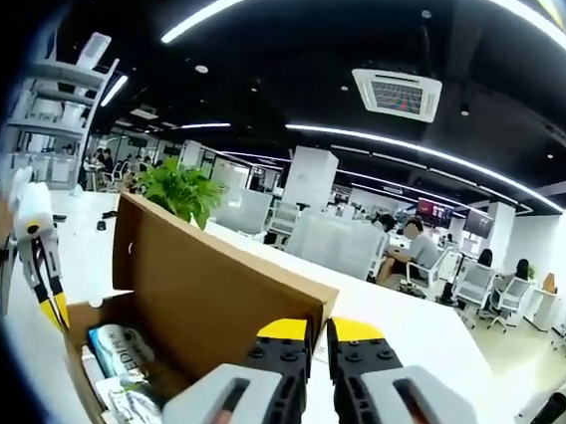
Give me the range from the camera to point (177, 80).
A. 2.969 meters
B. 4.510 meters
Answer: A. 2.969 meters
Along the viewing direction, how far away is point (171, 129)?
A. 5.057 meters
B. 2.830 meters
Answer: A. 5.057 meters
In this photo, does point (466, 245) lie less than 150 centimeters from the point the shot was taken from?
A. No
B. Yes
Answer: A. No
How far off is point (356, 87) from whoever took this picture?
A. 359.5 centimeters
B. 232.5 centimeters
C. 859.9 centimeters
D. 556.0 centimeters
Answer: B. 232.5 centimeters
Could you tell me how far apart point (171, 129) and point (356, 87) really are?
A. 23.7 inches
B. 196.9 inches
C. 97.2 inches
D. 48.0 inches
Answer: B. 196.9 inches
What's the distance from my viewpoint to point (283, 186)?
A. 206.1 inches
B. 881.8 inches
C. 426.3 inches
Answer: A. 206.1 inches
